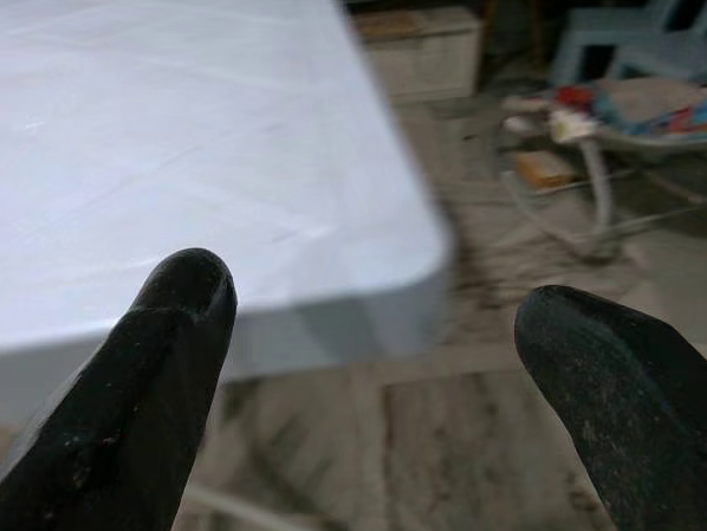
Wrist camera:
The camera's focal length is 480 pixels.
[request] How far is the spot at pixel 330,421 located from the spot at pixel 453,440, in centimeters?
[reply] Around 23.3cm, point to point.
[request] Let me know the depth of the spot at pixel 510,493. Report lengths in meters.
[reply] Its depth is about 0.823m.
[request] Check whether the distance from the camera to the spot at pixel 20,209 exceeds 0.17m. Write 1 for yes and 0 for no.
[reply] 1
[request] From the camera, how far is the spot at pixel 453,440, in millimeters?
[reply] It's roughly 882mm from the lens.
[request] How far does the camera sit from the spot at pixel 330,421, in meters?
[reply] I'd say 0.916m.
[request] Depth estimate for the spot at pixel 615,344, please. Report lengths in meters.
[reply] Looks like 0.073m.
